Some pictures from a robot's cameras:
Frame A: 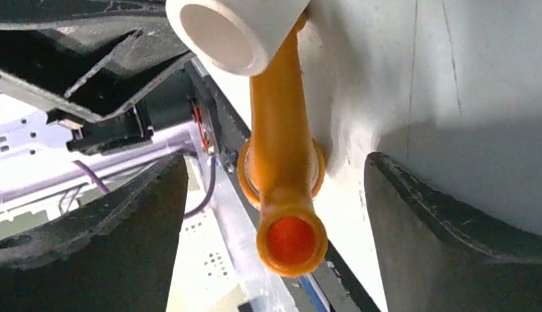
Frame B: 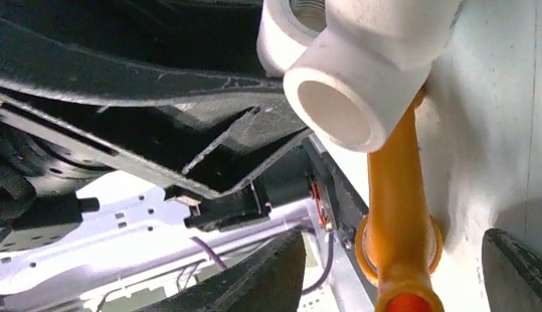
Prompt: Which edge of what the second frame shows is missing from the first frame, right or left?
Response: left

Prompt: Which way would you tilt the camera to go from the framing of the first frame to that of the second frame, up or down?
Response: up

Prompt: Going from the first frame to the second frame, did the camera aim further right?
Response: no

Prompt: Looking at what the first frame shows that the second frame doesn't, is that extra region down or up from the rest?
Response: down

